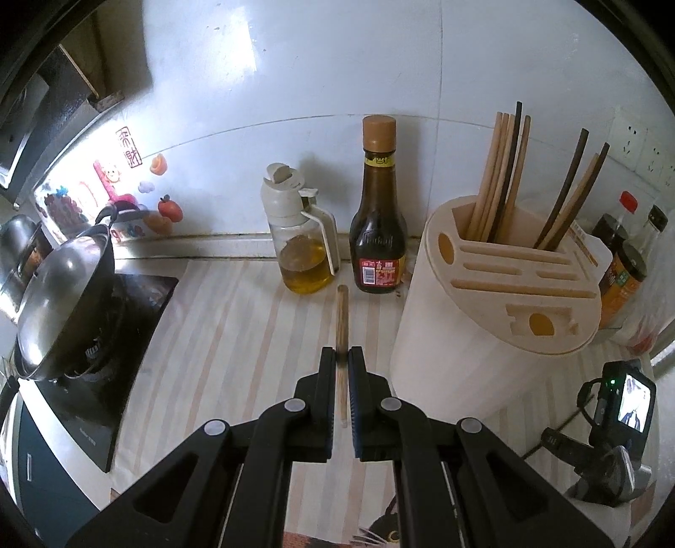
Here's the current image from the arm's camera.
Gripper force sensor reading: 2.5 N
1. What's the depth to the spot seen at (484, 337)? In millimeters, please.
The spot seen at (484, 337) sits 111 mm from the camera.
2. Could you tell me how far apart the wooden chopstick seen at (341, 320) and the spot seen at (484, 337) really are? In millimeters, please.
Taking depth into account, the wooden chopstick seen at (341, 320) and the spot seen at (484, 337) are 73 mm apart.
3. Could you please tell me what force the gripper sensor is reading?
2.5 N
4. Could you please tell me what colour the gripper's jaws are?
The gripper's jaws are black.
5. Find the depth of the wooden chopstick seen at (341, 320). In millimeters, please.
The wooden chopstick seen at (341, 320) appears at a camera distance of 131 mm.
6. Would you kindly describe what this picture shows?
A black gripper is over a kitchen counter with a striped covering, where there are bottles, a utensil holder with chopsticks, and a pan on a cooktop to the left.
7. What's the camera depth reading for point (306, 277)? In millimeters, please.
The range from the camera to point (306, 277) is 351 mm.
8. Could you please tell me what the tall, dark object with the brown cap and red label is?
A bottle of dark liquid.
